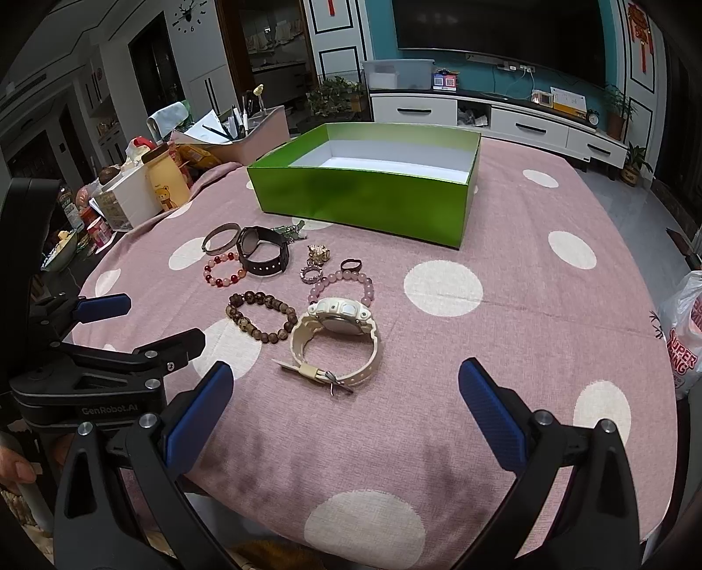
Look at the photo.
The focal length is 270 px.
(1) Does point (138,171) appear closer to the camera than point (250,128) in this picture? (Y/N)
Solution: Y
(2) How far back from the lens is point (538,288)? (Unit: centimeters) Tell me briefly.
Solution: It's about 21.3 centimeters away.
(3) What depth would a depth sensor at the camera report for point (185,88)? (Unit: centimeters) Tell me briefly.
Solution: Its depth is about 207.5 centimeters.
(4) Camera distance of point (240,295)? (Unit: centimeters) Tell me briefly.
Solution: That's 25.2 centimeters.
(5) Please compute the straight-line distance between point (538,288) and point (240,295). (Unit: centimeters) Tell me briefly.
Solution: It's about 29.2 centimeters.
(6) Depth estimate for point (224,451), please. (Unit: centimeters) Tell me briefly.
Solution: 15.4 centimeters, roughly.
